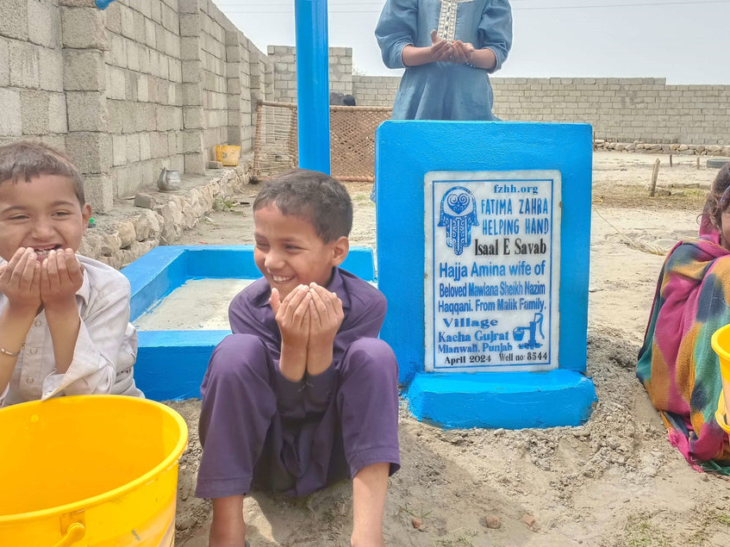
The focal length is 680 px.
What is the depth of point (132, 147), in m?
6.086
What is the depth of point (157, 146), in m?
6.949
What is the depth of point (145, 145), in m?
6.422
